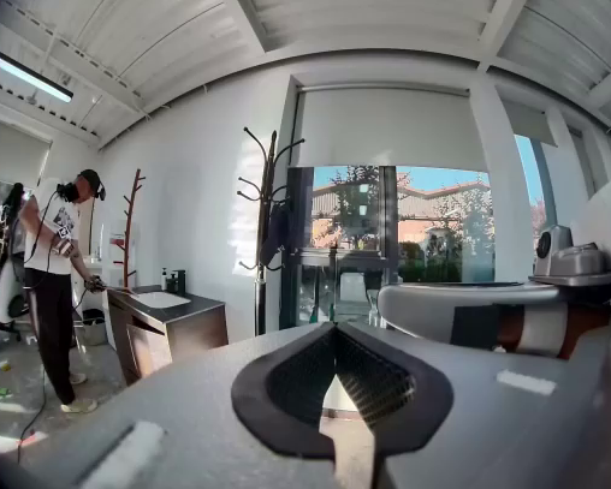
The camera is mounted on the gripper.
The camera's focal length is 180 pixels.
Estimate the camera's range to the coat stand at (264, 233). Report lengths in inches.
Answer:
Depth: 32.6 in.
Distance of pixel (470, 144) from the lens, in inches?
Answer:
36.5 in or so.
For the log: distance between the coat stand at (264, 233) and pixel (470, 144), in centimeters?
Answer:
It comes to 160.0 cm.
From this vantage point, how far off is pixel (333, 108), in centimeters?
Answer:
It's roughly 122.6 cm from the lens.
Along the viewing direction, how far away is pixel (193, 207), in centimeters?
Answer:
It's about 130.4 cm away.
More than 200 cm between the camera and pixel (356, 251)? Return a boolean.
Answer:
False
